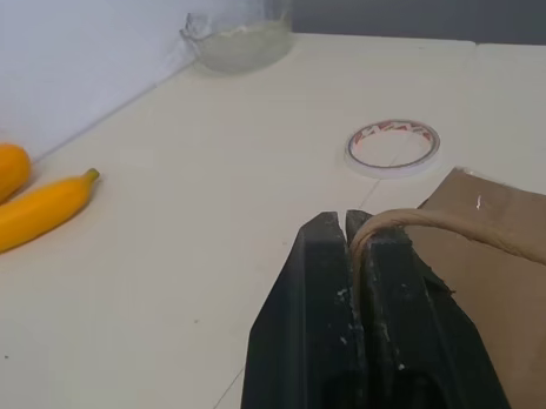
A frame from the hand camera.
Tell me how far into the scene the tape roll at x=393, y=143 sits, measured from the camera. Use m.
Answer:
0.446 metres
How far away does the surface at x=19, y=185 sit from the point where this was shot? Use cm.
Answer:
53.2 centimetres
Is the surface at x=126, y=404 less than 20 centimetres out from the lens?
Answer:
no
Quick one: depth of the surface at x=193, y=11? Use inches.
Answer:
28.9 inches
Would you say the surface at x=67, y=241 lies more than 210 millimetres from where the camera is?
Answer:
yes
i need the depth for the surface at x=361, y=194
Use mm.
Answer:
402 millimetres
